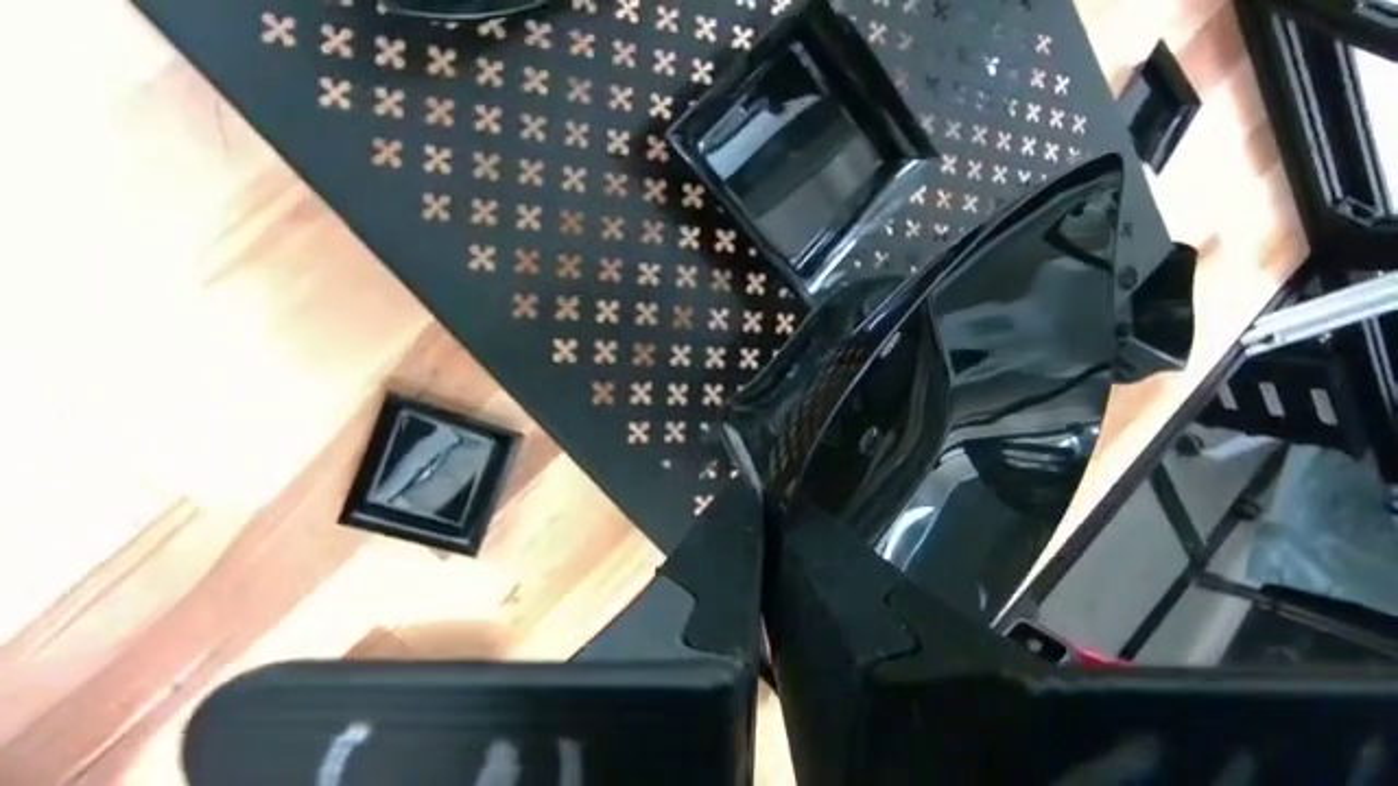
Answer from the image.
[INFO] the glossy black angular mini plate at (433,468) aperture needed: 2.4 inches.
